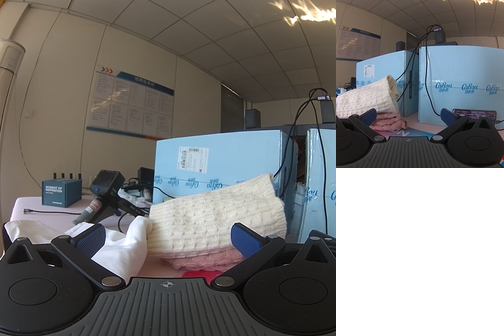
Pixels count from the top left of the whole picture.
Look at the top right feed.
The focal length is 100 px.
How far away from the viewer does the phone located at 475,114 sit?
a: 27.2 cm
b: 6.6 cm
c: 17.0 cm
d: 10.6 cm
a
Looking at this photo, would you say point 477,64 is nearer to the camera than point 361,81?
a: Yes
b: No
a
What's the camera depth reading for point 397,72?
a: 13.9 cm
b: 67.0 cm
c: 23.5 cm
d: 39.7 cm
d
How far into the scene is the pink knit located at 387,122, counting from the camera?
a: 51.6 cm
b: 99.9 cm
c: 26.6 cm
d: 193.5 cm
c
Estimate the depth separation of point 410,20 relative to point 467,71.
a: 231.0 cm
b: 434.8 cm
a
